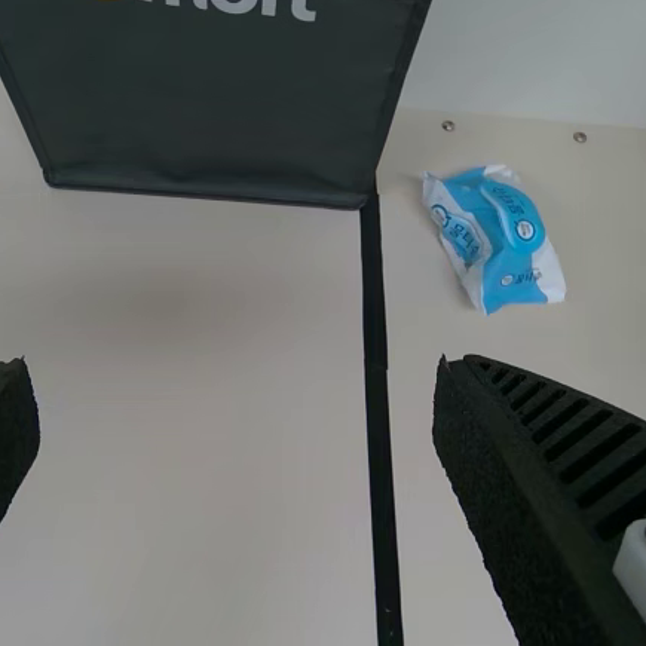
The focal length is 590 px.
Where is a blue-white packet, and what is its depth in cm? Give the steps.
Position in the image: (493, 238)
Edge pixels: (449, 256), (540, 216)
Span in the image = sqrt((540 - 449)**2 + (256 - 216)**2) = 99 px
Physical span ~ 8.2 cm
Distance = focal length * physical span / span in the image = 590 * 8.2 / 99 = 48.9 cm
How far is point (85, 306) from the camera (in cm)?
47.4
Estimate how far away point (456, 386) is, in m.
0.104
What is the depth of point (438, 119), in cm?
59.5
